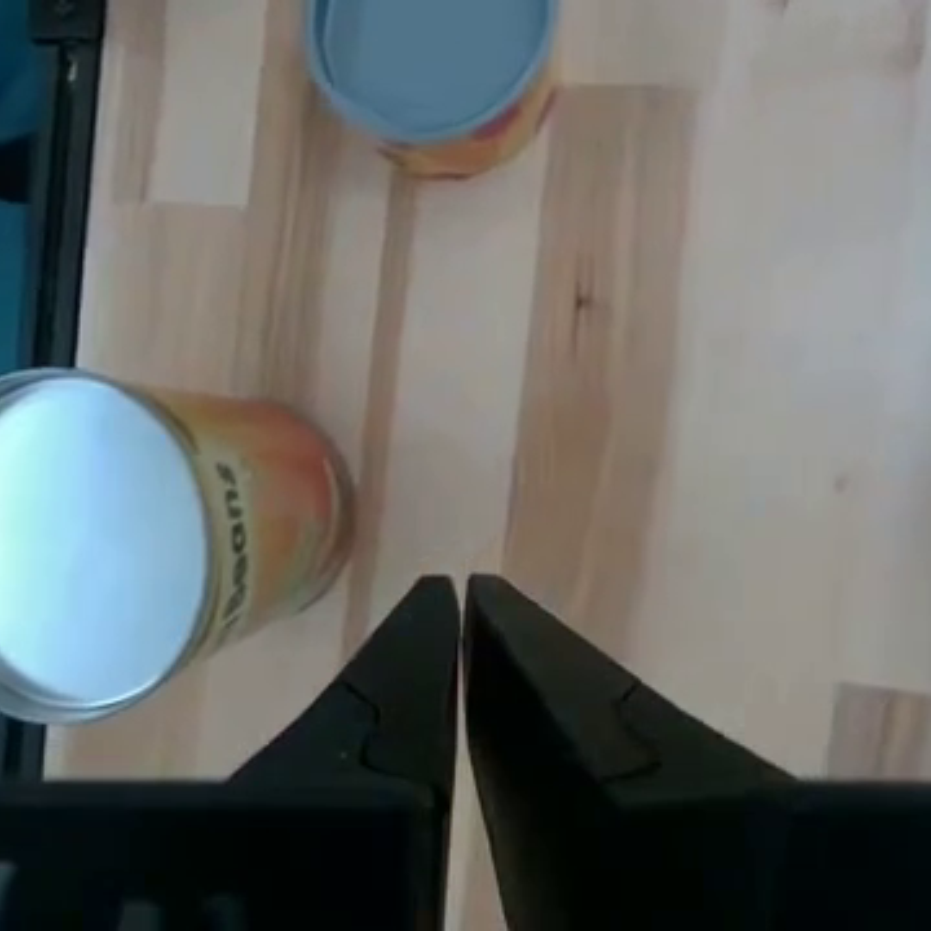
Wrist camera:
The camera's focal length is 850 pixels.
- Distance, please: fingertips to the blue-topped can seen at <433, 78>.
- Close to 15.6 centimeters.
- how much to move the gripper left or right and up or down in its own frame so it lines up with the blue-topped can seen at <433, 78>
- Go 0.1 centimeters right and 7.4 centimeters up.
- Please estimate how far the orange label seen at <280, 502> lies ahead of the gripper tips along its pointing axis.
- Approx. 8.1 centimeters.
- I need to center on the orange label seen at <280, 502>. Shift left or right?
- The answer is left.
